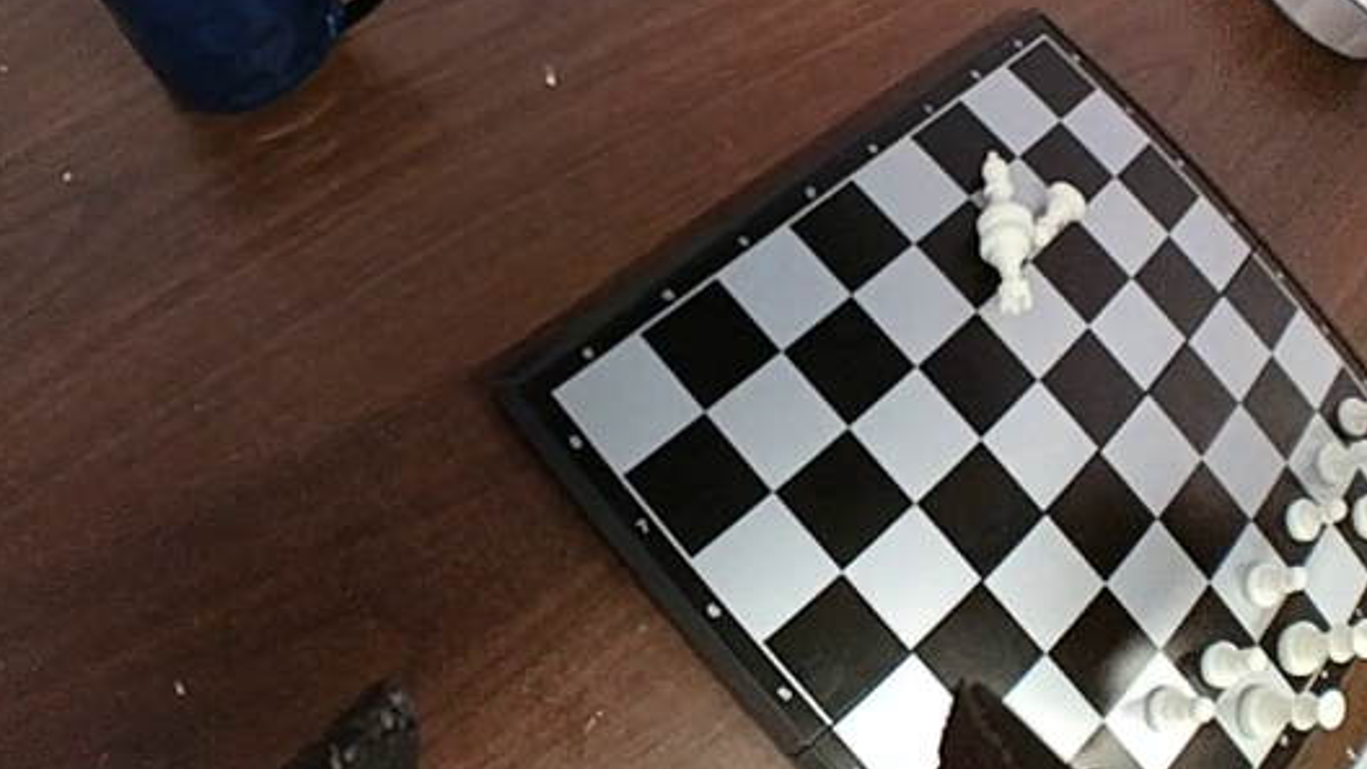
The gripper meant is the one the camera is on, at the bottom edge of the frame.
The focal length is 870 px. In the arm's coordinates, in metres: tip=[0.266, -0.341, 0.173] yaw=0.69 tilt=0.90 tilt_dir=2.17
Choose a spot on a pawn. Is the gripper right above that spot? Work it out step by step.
Pawn: pixel (1228, 664)
Where the gripper would land: (623, 709)
Gap right in the image ≈ 0.196 m
Gap up in the image ≈ -0.002 m
Image right, in the arm's axes = (cos(yaw), sin(yaw)) = (cos(0.69), sin(0.69)) = (0.771, 0.637)
Image up, in the arm's axes = (-sin(yaw), cos(yaw)) = (-0.637, 0.771)
Move = gap right × image right + gap up × image up = 0.196 × (0.771, 0.637) + (-0.002) × (-0.637, 0.771) = (0.152, 0.123) m
Target = tip + move = (0.266, -0.341) + (0.152, 0.123) = (0.418, -0.218) m
Length of the move = √(0.152² + 0.123²) = 0.196 m
Lined up (within 0.02 m)? 0.196 ≥ 0.02, so no
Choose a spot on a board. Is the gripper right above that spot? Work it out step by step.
Board: pixel (889, 490)
Where the gripper would land: (623, 709)
Gap right in the image ≈ 0.078 m
Gap up in the image ≈ 0.065 m
Image right, in the arm's axes = (cos(yaw), sin(yaw)) = (cos(0.69), sin(0.69)) = (0.771, 0.637)
Image up, in the arm's axes = (-sin(yaw), cos(yaw)) = (-0.637, 0.771)
Move = gap right × image right + gap up × image up = 0.078 × (0.771, 0.637) + 0.065 × (-0.637, 0.771) = (0.019, 0.100) m
Target = tip + move = (0.266, -0.341) + (0.019, 0.100) = (0.285, -0.241) m
Length of the move = √(0.019² + 0.100²) = 0.102 m
Lined up (within 0.02 m)? 0.102 ≥ 0.02, so no
